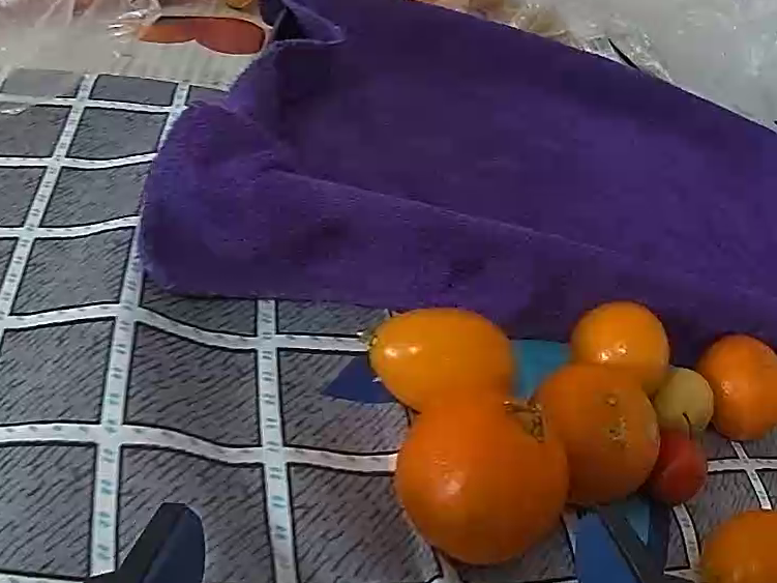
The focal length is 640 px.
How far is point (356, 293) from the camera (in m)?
0.198
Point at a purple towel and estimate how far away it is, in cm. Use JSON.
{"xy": [402, 154], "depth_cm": 26.3}
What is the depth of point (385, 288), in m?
0.198
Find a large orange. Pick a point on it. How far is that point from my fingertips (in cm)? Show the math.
Where the fingertips would meet: pixel (389, 515), depth ≈ 13.1 cm
Large orange: pixel (478, 468), depth ≈ 13.7 cm
Forward = object depth - fingertip depth = 13.7 - 13.1 = 0.6 cm
Right of the fingertips ≈ 1.9 cm
Down from the fingertips ≈ -0.9 cm
Straight-line distance = sqrt(forward^2 + right^2 + down^2) = sqrt(0.6^2 + 1.9^2 + (-0.9)^2) = 2.2 cm
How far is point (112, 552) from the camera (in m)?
0.130
